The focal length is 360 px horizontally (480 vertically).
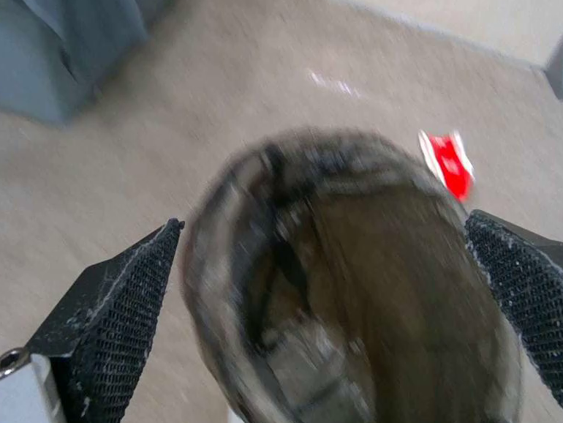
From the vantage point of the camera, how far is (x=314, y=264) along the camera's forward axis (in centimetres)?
44.6

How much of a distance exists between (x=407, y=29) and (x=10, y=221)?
1.11 metres

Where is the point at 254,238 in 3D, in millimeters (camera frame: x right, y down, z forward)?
(-24, 19, 326)

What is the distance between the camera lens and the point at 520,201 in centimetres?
79.8

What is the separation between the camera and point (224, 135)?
28.14 inches

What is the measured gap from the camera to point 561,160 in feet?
3.07

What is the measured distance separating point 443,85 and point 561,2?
479 mm

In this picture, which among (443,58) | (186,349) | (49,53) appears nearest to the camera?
(186,349)

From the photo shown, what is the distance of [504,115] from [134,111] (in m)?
0.97

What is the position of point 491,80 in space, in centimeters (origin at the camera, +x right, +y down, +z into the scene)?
(65.7, -30.8, 108.7)

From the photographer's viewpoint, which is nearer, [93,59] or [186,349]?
[186,349]

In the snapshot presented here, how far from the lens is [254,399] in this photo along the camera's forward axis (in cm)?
23.3

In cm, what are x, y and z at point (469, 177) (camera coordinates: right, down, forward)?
(40.0, -5.4, 74.9)

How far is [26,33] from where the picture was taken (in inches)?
21.69

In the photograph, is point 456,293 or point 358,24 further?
point 358,24

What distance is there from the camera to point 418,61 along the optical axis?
1.05m

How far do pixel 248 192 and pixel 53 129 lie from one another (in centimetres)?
51.6

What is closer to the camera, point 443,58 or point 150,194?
point 150,194

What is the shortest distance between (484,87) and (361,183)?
2.946 ft

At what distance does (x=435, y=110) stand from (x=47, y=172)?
0.87m

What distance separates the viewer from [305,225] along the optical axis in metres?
0.40

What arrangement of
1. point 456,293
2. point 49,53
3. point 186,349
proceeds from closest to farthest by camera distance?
point 456,293 → point 186,349 → point 49,53

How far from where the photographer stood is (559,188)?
86.1 cm
